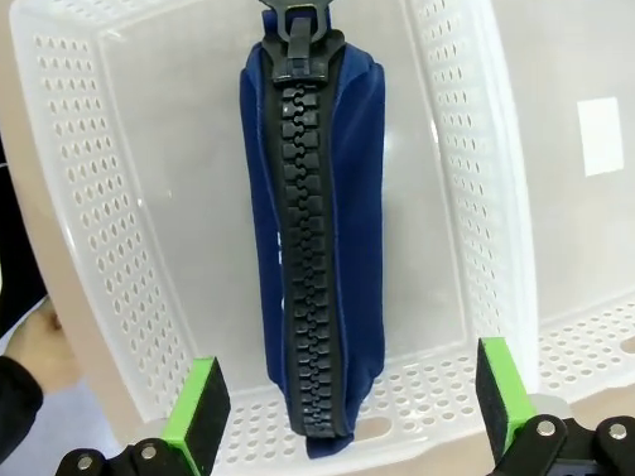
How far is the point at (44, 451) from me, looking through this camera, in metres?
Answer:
The point at (44, 451) has a depth from the camera of 1.475 m.
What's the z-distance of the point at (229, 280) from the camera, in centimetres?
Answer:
Along the camera's viewing axis, the point at (229, 280) is 28.3 cm out.
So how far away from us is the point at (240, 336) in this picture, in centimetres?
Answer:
The range from the camera to the point at (240, 336) is 29.5 cm.
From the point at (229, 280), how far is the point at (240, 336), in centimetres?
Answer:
From the point at (229, 280) to the point at (240, 336) it is 4.0 cm.
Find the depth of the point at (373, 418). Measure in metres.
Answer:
Relative to the camera, the point at (373, 418) sits at a depth of 0.264 m.
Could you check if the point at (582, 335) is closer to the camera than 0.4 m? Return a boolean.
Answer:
true
